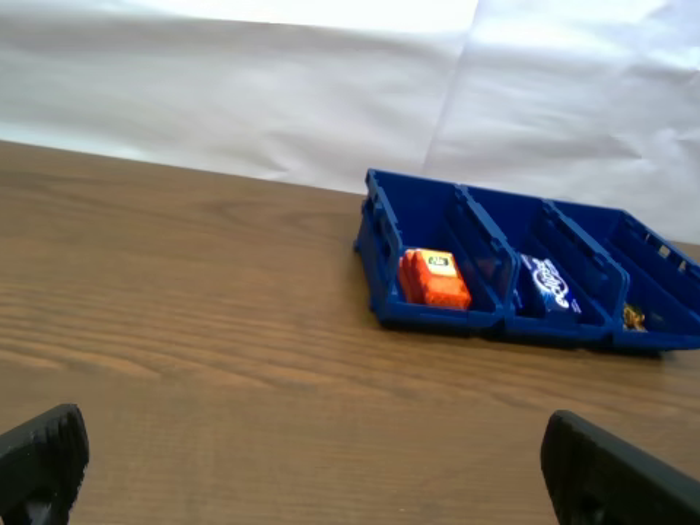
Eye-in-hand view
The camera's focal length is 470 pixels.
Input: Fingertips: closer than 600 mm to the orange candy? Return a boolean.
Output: true
